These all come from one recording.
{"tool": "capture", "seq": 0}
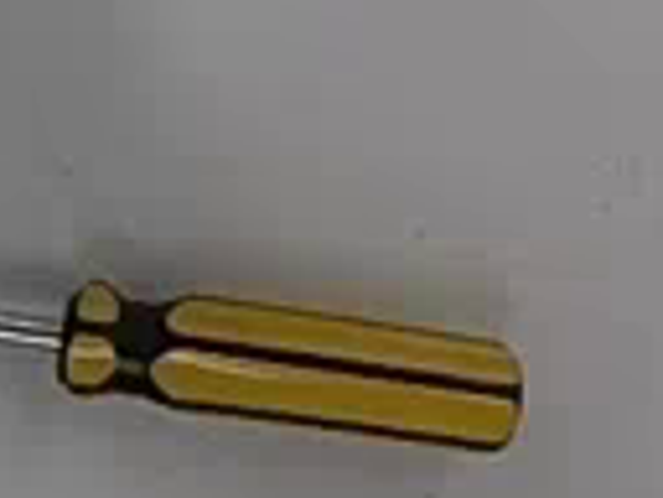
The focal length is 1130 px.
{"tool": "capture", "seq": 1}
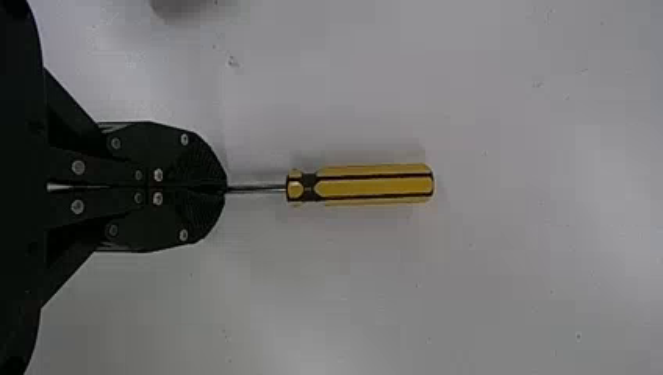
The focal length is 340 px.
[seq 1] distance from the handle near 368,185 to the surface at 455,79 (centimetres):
8.5
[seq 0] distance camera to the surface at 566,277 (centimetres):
21.1
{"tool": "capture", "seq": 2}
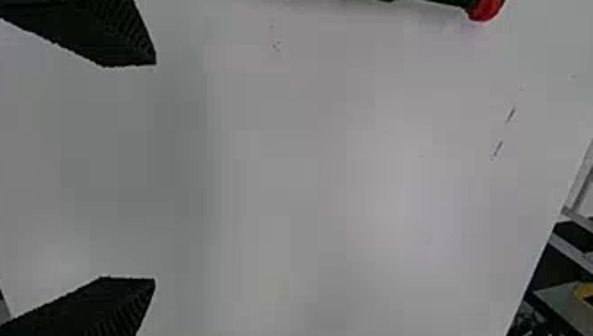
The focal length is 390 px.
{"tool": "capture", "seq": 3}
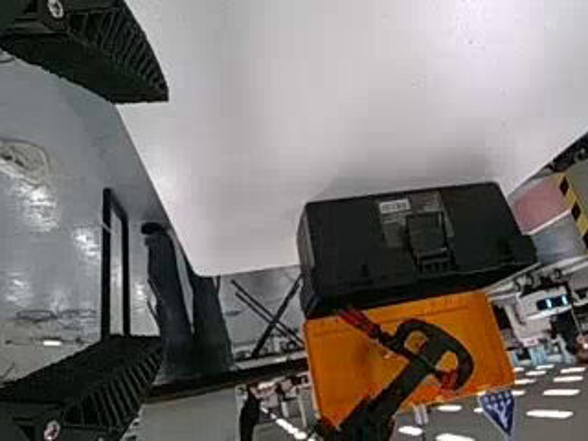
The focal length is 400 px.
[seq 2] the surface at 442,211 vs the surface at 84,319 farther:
surface at 442,211
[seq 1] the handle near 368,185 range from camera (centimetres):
17.1
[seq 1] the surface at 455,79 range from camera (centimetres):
19.6
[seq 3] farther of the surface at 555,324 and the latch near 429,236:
surface at 555,324
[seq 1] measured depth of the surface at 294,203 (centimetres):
19.1
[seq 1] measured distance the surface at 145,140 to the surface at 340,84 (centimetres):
10.6
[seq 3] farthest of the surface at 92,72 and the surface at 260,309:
surface at 260,309
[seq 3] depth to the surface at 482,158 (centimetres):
56.8
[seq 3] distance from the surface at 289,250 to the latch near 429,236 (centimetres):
30.3
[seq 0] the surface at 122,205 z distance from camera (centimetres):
19.5
